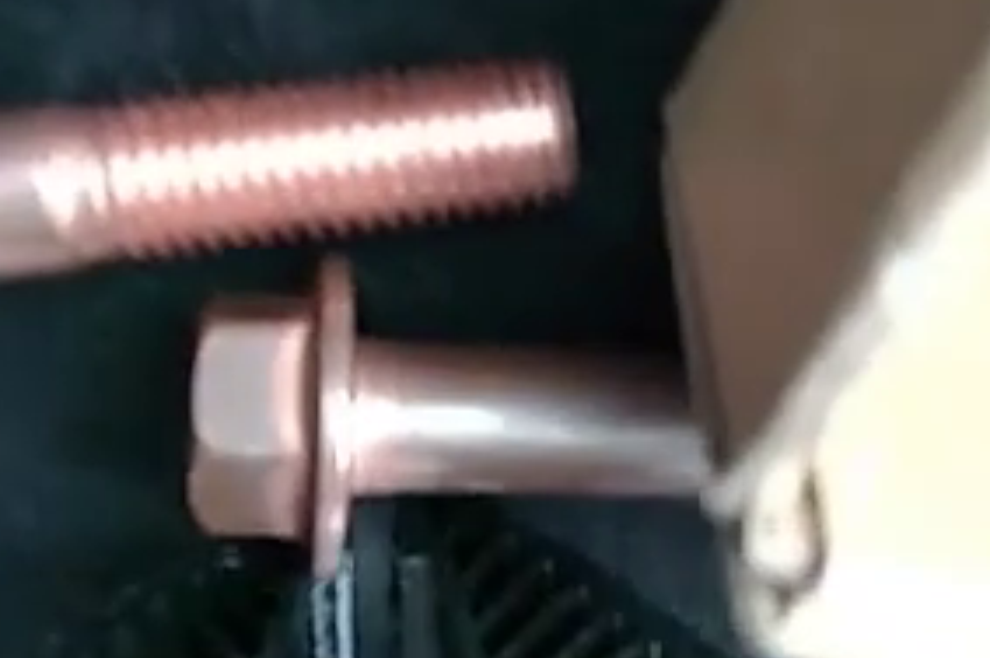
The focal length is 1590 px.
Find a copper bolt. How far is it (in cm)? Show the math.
Position in the image: (316, 418)
Endpoints: (195, 446), (602, 357)
Size in the image = √((602 - 195)² + (446 - 357)²) = 417 px
Physical size ≈ 2.9 cm
Depth = focal length · physical size / size in the image = 1590 · 2.9 / 417 = 11.1 cm
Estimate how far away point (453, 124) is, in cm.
10.4
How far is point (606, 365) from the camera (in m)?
0.112
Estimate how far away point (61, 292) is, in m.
0.113
